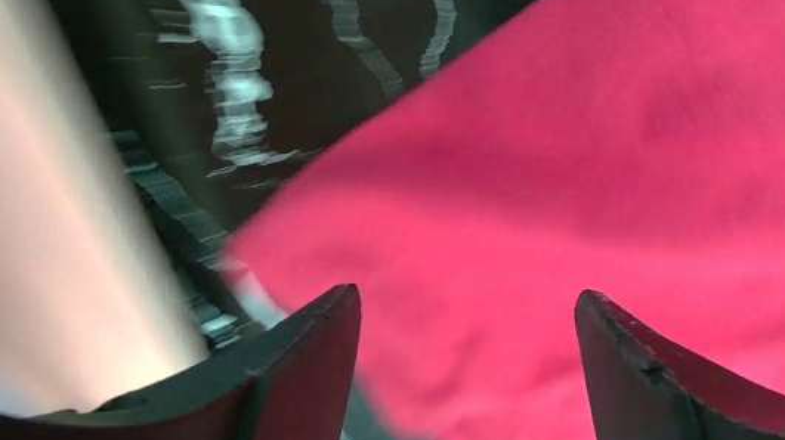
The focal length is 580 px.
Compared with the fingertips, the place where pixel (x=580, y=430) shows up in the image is lower.
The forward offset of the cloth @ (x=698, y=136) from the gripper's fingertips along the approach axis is 37mm.
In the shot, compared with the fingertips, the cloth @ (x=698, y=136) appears higher.
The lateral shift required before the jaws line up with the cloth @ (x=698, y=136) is 61mm to the right.
